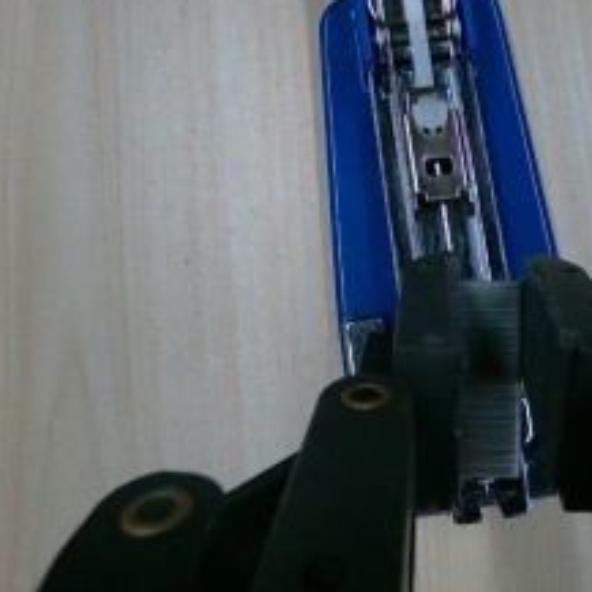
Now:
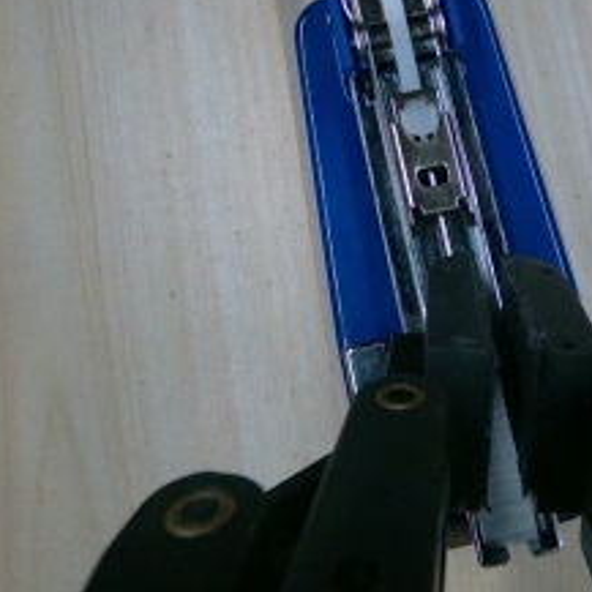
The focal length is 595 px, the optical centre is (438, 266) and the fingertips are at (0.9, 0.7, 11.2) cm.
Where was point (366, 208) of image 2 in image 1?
[375, 192]
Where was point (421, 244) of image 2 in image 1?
[423, 228]
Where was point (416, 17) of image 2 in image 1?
[434, 20]
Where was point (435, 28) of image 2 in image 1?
[450, 31]
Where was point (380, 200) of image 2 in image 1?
[388, 185]
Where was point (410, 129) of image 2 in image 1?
[421, 122]
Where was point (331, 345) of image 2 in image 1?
[332, 318]
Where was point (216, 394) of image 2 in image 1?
[222, 357]
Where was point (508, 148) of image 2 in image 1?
[510, 147]
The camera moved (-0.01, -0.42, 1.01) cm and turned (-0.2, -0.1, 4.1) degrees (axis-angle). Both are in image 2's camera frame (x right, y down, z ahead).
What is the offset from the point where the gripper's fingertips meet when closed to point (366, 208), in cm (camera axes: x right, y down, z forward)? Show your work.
Same point in image 1: (375, 192)
Lens distortion: small, but there's too little parallax to triangulate reliably
Depth by eye ≈ 13.4 cm
Right of the camera = (x - centre x) × depth / focal length = (366 - 438) × 13.4 / 595 = -1.6 cm
Down from the camera = (y - centre y) × depth / focal length = (208 - 266) × 13.4 / 595 = -1.3 cm
From the fingertips = (right, down, depth) - fingertips = (-1.6, -1.3, 13.4) - (0.9, 0.7, 11.2) = (-2.5, -2.0, 2.2) cm
Between the fingers? no
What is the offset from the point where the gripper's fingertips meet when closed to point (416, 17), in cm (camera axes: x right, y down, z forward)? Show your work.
Same point in image 1: (434, 20)
Lens distortion: small
With the camera's turn undone = (434, 20) rotated by (0.2, 0.1, -4.1) degrees = (417, 18)
Shift in x = 417 - 416 = 1 px, too small to triangulate
Depth by eye ≈ 12.2 cm
Right of the camera = (x - centre x) × depth / focal length = (416 - 438) × 12.2 / 595 = -0.5 cm
Down from the camera = (y - centre y) × depth / focal length = (17 - 266) × 12.2 / 595 = -5.1 cm
From the fingertips = (right, down, depth) - fingertips = (-0.5, -5.1, 12.2) - (0.9, 0.7, 11.2) = (-1.4, -5.8, 1.0) cm
Between the fingers? no
